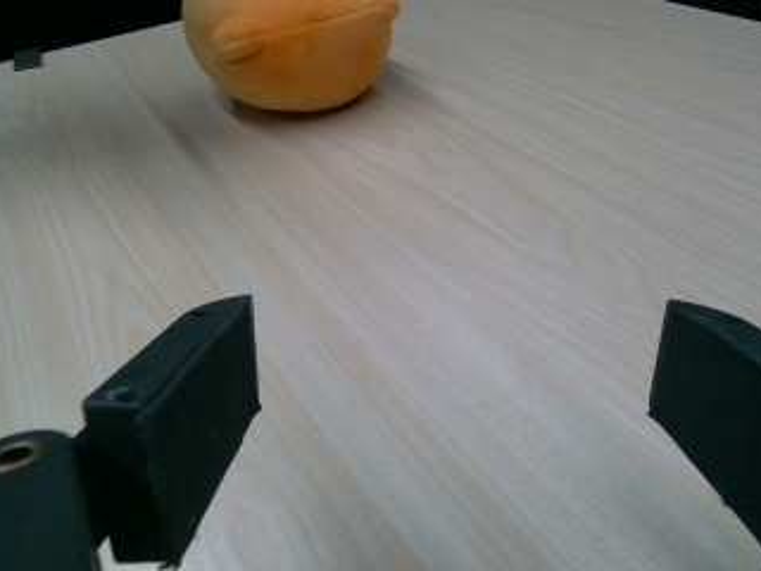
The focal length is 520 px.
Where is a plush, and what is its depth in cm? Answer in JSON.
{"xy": [291, 53], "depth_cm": 29.2}
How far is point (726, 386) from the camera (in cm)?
8.0
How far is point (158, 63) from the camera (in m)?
0.427
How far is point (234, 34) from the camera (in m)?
0.279
